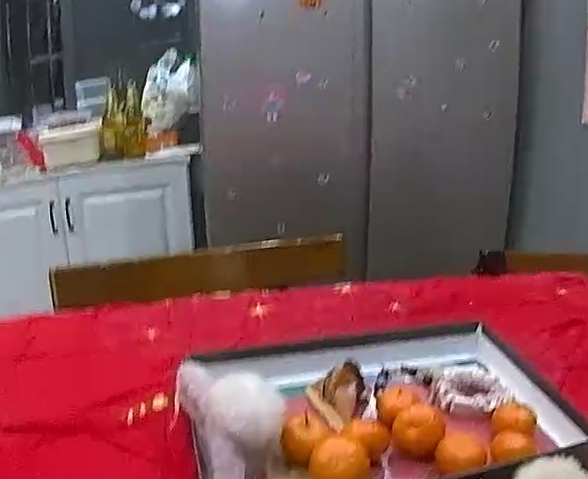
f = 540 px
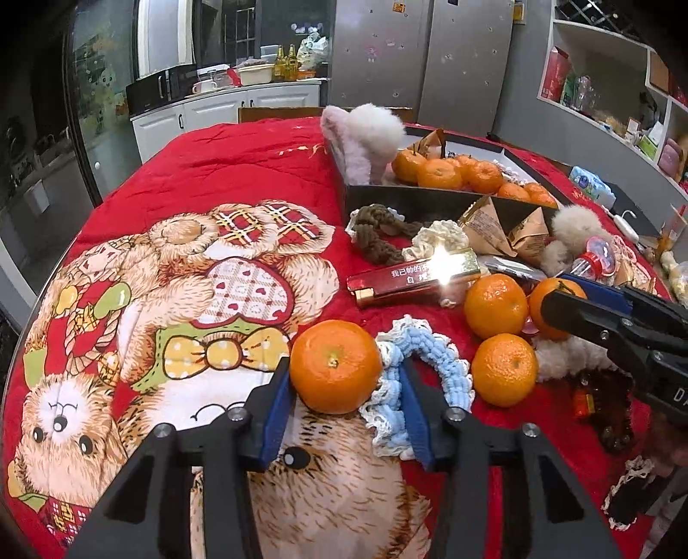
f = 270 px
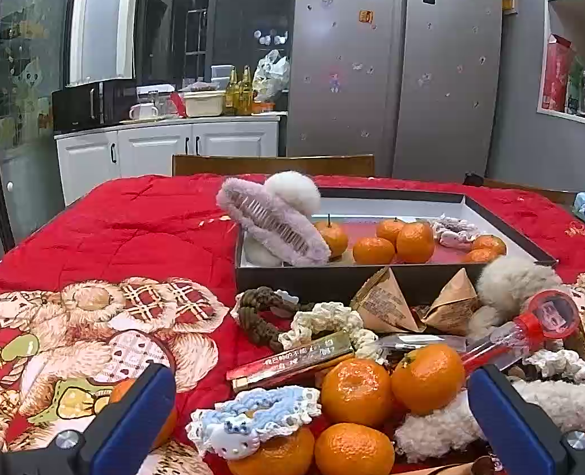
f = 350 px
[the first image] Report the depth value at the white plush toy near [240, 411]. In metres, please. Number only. 0.35
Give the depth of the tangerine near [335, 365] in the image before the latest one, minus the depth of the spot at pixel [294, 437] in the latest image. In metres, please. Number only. -0.04
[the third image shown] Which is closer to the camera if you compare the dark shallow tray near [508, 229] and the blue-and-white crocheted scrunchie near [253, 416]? blue-and-white crocheted scrunchie
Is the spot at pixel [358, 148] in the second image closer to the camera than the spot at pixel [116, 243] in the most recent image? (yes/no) Yes.
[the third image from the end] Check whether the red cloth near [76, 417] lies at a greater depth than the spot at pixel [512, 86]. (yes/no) No.
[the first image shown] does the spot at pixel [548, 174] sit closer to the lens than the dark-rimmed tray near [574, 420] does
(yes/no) No.
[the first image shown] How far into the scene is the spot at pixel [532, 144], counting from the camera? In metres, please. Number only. 1.50
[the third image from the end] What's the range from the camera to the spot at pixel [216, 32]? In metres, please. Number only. 1.28
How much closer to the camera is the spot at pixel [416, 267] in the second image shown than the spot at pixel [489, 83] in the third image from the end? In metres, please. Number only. 1.29
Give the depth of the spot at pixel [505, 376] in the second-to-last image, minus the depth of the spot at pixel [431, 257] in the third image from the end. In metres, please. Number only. -1.45
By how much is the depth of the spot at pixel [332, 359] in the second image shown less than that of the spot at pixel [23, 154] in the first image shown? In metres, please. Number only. 1.67
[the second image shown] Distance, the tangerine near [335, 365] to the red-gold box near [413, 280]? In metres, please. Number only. 0.07
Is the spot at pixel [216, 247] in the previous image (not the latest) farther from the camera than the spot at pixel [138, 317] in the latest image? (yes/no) No.
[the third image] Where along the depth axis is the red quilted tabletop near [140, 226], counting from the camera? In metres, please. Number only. 0.41
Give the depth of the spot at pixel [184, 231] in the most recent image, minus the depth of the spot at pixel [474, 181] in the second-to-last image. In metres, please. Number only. 0.16
